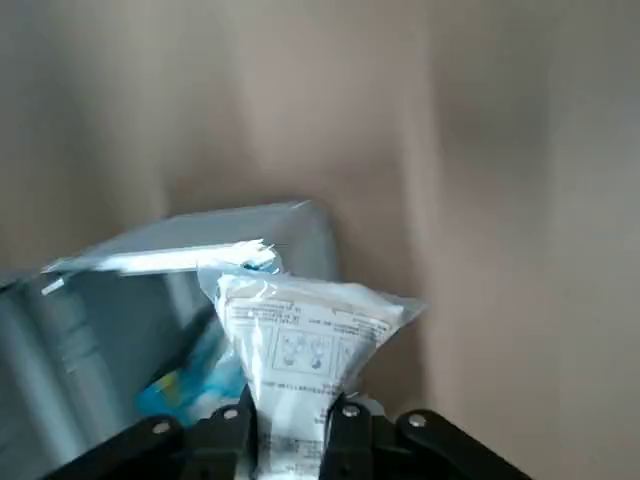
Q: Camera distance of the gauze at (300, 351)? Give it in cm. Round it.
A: about 11 cm
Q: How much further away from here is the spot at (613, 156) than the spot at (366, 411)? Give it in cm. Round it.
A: about 15 cm
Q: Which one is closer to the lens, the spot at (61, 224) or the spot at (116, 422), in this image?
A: the spot at (116, 422)
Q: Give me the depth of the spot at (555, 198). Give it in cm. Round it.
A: about 27 cm
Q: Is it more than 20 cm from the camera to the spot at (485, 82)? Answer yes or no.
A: yes
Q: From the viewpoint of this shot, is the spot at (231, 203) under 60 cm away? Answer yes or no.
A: yes
